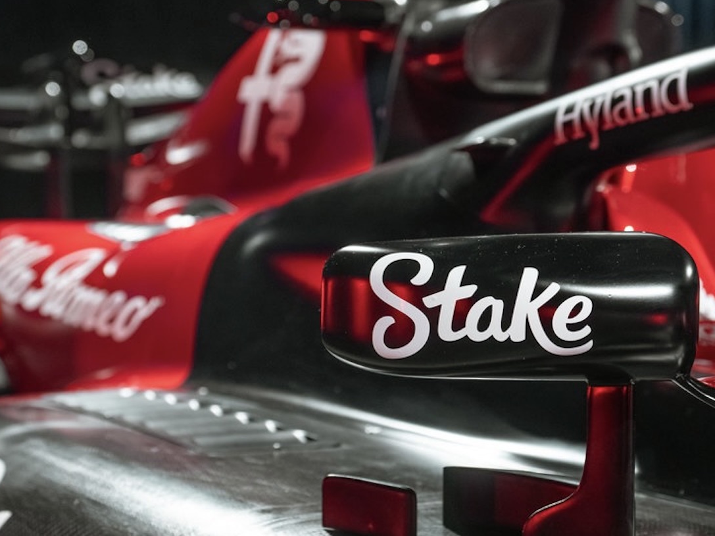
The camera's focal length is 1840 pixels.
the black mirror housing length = 22.5 cm
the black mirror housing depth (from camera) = 110.4 cm
